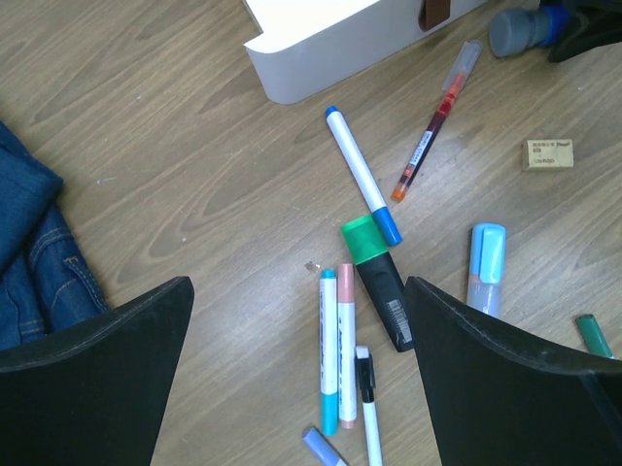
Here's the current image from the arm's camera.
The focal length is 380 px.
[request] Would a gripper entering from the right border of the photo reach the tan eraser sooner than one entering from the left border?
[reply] Yes.
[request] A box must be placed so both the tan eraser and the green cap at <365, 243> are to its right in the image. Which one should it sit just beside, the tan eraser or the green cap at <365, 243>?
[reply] The green cap.
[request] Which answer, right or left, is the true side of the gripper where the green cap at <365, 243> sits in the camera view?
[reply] Right.
